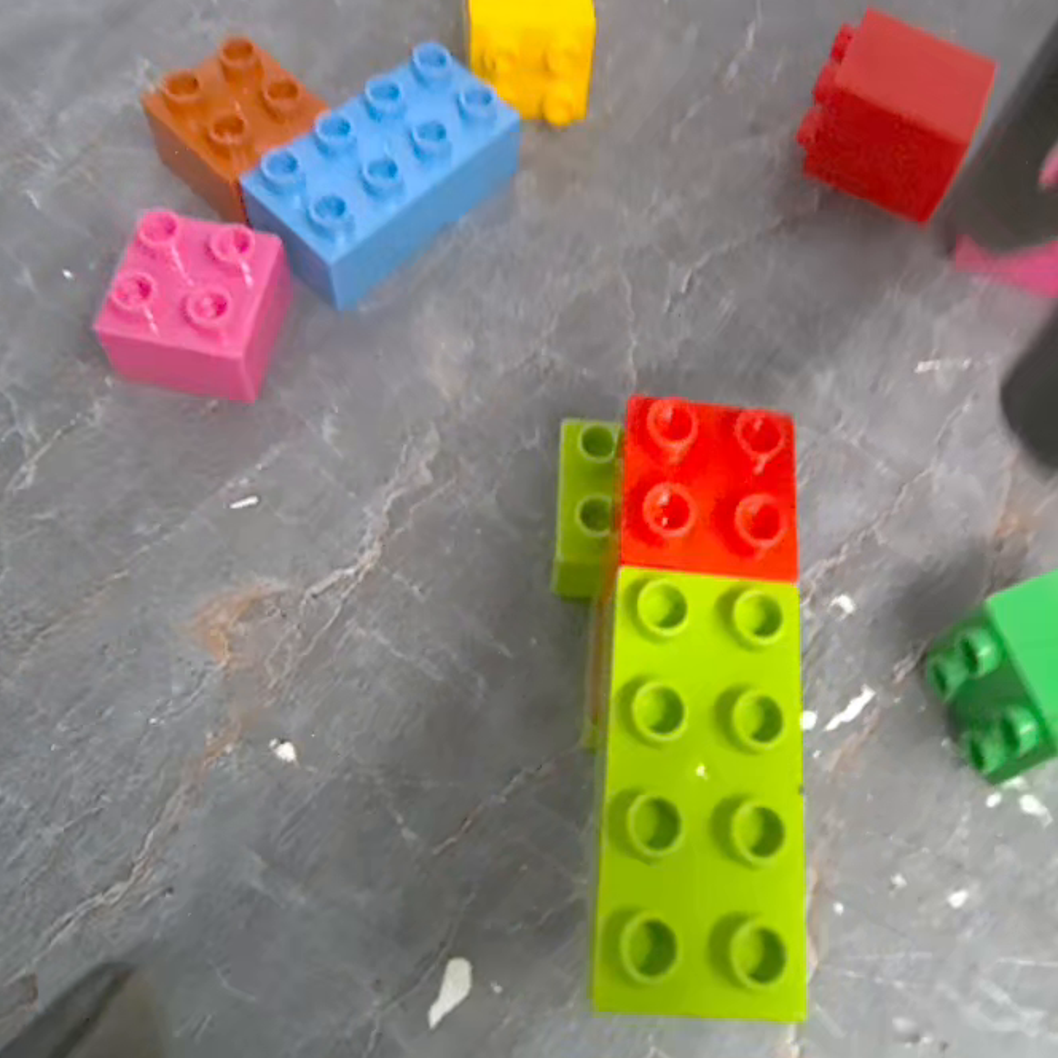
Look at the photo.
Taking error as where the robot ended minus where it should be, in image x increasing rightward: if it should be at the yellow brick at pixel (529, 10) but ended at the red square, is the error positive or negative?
Positive.
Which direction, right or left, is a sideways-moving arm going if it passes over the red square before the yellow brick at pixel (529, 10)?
Left.
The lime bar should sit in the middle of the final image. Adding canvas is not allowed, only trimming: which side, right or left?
Left.
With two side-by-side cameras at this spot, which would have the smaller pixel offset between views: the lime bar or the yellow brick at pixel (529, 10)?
The yellow brick.
